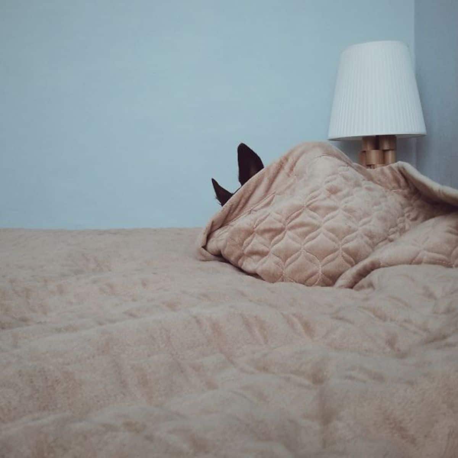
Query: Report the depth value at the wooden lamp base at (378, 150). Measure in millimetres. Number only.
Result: 2049
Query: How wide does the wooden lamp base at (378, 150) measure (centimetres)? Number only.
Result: 8.3
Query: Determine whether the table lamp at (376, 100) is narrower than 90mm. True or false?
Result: False
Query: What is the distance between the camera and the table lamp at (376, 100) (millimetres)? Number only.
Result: 1945
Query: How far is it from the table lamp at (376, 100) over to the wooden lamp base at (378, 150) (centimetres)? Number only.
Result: 15.3
